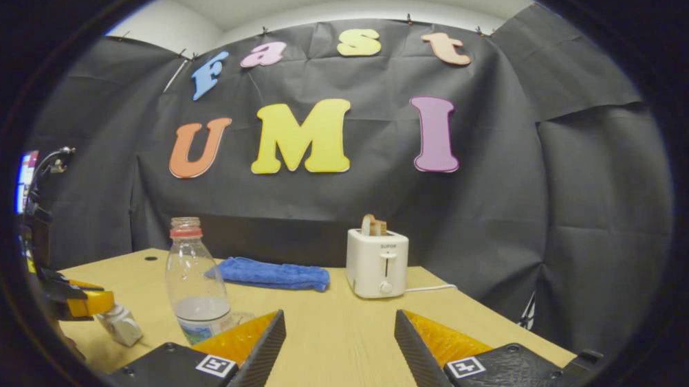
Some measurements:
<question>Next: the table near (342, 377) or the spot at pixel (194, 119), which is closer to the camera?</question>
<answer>The table near (342, 377).</answer>
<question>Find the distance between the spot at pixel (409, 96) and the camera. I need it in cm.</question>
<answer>It's about 73.2 cm away.</answer>
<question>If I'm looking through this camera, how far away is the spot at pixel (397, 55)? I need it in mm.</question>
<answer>Maybe 782 mm.</answer>
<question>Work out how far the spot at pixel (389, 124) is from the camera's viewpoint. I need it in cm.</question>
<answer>Close to 72.3 cm.</answer>
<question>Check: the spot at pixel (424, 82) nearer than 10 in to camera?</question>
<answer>no</answer>
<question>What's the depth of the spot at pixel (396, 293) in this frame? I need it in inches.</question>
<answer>Roughly 18.2 in.</answer>
